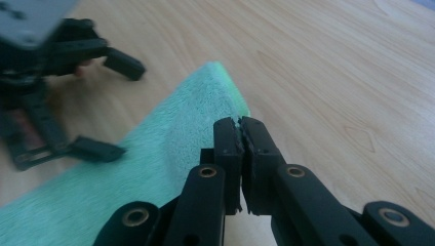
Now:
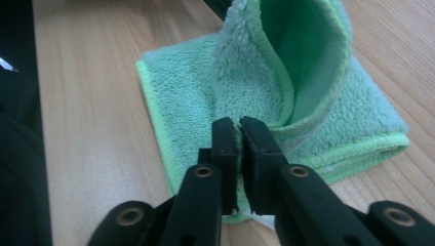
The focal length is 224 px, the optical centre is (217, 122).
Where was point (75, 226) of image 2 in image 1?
out of view
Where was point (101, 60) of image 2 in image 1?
out of view
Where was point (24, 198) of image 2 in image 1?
out of view
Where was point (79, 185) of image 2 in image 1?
out of view
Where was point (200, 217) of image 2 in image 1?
on the gripper
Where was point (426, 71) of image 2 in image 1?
hidden
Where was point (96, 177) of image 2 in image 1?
out of view
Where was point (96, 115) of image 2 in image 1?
out of view
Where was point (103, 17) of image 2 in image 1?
out of view
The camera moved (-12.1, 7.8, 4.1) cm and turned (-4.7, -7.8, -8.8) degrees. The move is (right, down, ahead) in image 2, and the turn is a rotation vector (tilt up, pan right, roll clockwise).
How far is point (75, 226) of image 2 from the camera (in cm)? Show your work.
In image 1: out of view, so can't triangulate
Depth ≈ 12.9 cm
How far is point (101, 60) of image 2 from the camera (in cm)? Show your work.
In image 1: out of view, so can't triangulate
Depth ≈ 18.5 cm
